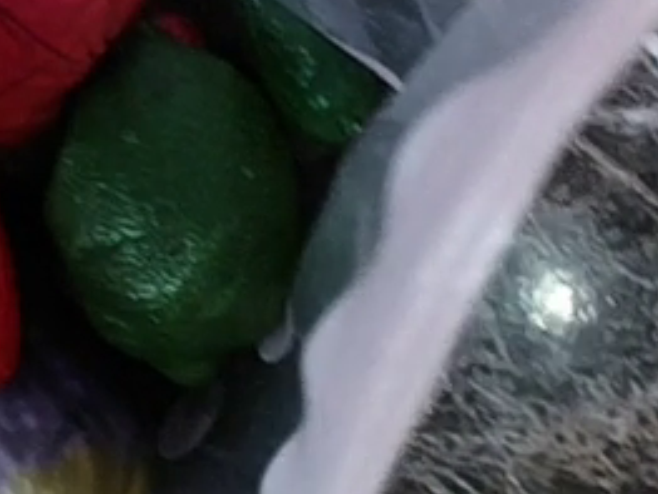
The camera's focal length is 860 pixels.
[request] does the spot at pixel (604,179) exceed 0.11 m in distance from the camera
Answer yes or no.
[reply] Yes.
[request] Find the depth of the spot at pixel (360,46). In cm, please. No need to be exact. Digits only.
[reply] 21
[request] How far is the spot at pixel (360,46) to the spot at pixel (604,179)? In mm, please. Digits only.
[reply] 66
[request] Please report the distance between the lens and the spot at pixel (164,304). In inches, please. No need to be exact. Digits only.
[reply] 7
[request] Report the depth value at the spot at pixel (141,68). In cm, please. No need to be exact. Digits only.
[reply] 20
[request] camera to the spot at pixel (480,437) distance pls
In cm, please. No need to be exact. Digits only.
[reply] 18
